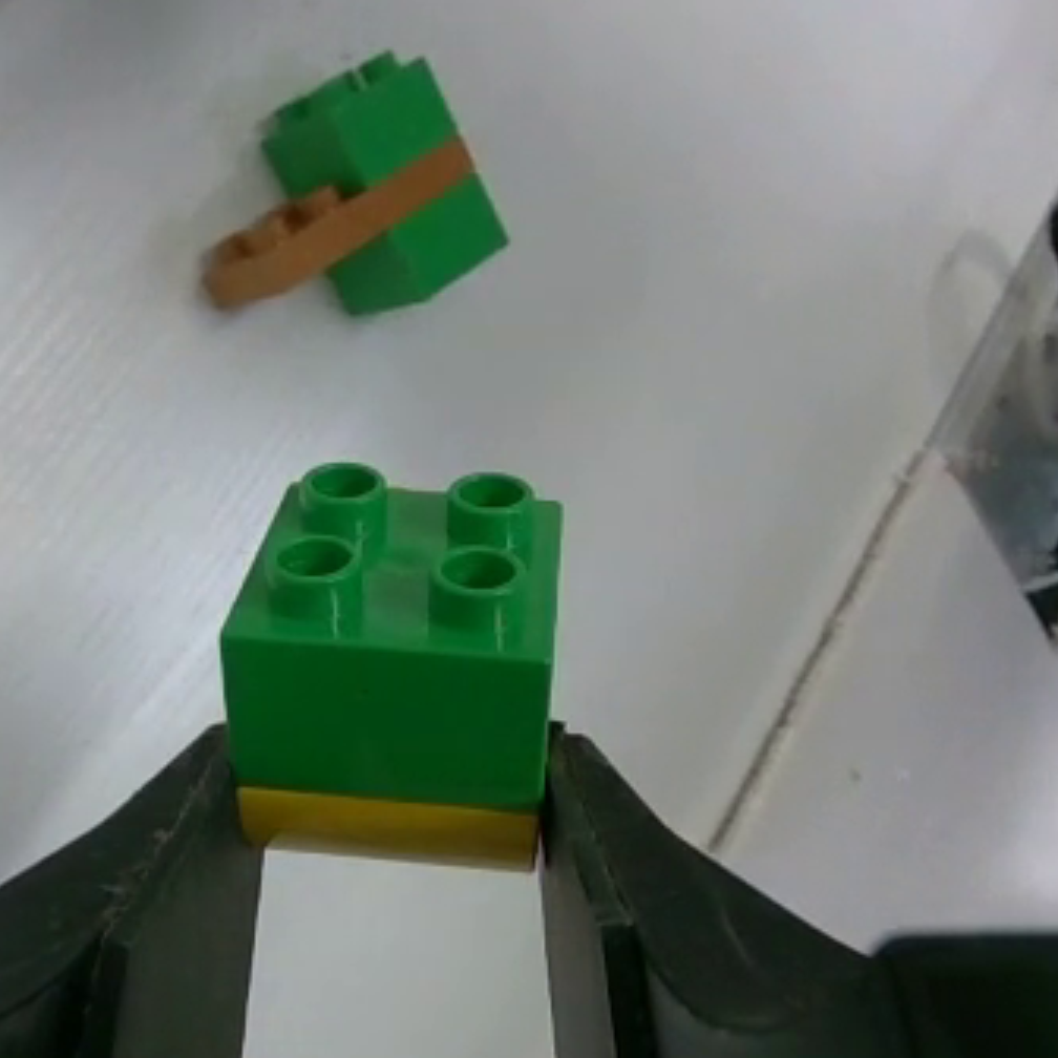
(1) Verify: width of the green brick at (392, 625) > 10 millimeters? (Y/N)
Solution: Y
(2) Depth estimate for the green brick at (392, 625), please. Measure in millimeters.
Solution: That's 117 millimeters.
